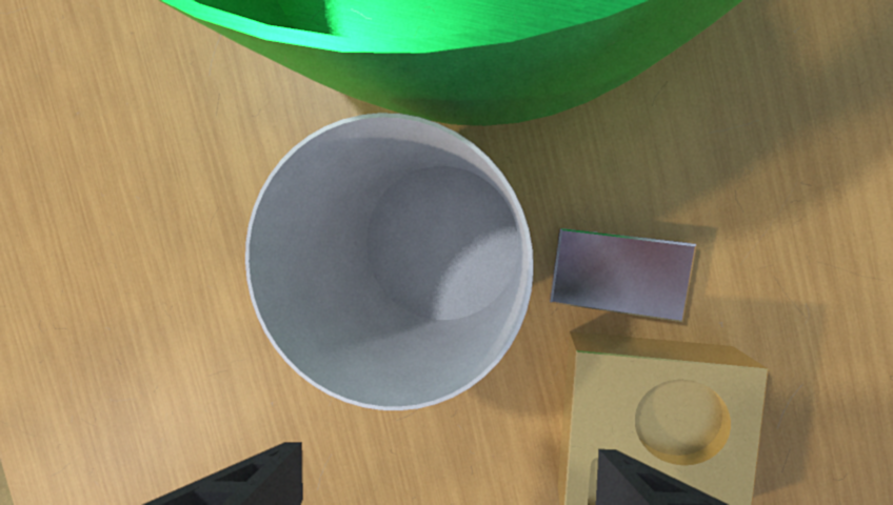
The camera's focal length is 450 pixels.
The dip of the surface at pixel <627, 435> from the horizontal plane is 0°.
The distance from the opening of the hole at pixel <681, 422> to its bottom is 0.007 m.
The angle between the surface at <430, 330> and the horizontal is 86°.
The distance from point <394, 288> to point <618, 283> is 0.095 m.
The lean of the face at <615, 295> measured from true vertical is 90°.
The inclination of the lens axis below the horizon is 79°.
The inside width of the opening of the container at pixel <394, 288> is 0.076 m.
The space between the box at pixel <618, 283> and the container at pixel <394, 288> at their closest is 0.014 m.
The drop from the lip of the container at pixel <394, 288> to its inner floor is 0.082 m.
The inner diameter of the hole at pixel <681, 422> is 0.032 m.
